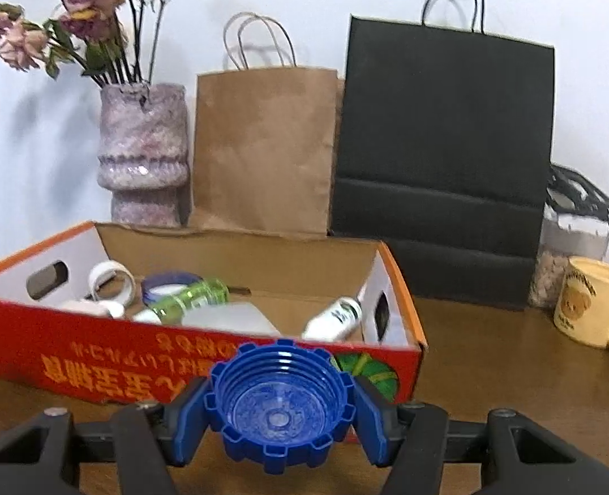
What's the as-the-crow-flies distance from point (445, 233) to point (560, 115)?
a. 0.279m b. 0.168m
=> a.
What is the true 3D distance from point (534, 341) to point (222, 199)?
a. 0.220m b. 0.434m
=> b.
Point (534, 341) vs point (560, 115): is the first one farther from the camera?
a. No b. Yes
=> a.
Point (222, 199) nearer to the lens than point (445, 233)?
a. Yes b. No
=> b.
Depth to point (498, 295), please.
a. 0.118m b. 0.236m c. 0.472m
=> c.
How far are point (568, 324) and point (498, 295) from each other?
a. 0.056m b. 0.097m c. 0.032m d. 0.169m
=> b.
